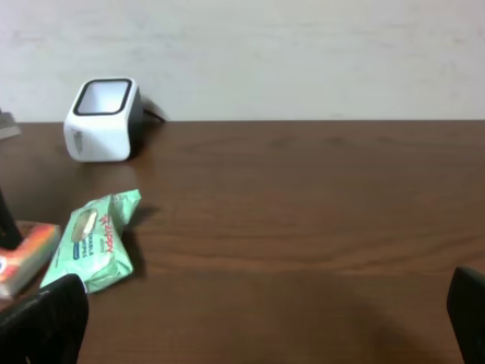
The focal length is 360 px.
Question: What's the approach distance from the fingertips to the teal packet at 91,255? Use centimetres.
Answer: 16.5

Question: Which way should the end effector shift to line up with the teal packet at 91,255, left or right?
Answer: left

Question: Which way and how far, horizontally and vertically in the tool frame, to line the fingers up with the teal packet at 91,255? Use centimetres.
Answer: left 14.2 and down 11.0

